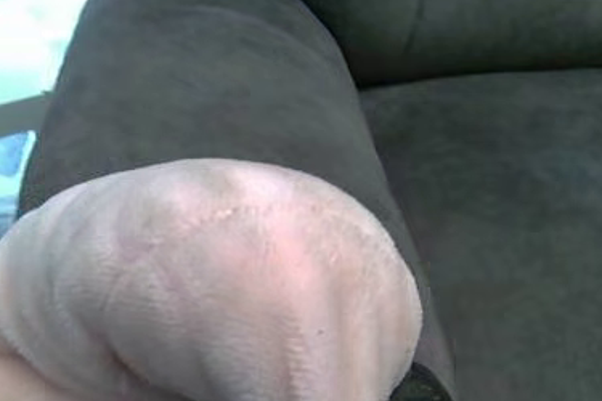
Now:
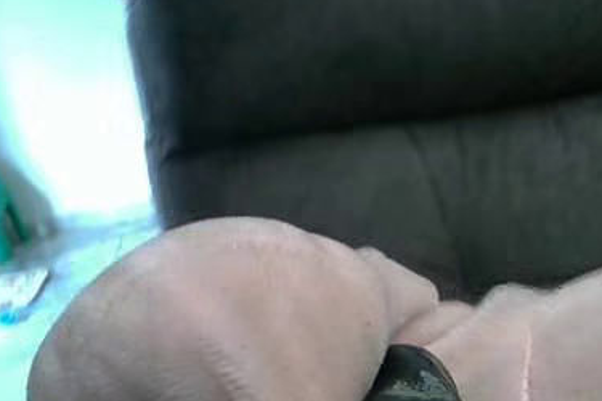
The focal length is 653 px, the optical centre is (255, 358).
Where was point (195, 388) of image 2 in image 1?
moved
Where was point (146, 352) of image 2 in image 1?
moved
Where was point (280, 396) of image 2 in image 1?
moved
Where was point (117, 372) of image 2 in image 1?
moved
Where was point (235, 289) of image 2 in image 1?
moved
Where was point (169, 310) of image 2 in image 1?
moved
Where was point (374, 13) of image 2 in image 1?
out of view
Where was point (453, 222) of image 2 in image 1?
out of view
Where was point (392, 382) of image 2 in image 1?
on the gripper
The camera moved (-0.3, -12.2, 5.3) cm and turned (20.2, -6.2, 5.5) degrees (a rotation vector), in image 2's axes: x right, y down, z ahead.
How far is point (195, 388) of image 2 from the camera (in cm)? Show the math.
Match in image 1: it moved, so can't triangulate
Depth ≈ 6.6 cm
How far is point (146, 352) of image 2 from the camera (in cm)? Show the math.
Match in image 1: it moved, so can't triangulate
Depth ≈ 6.9 cm
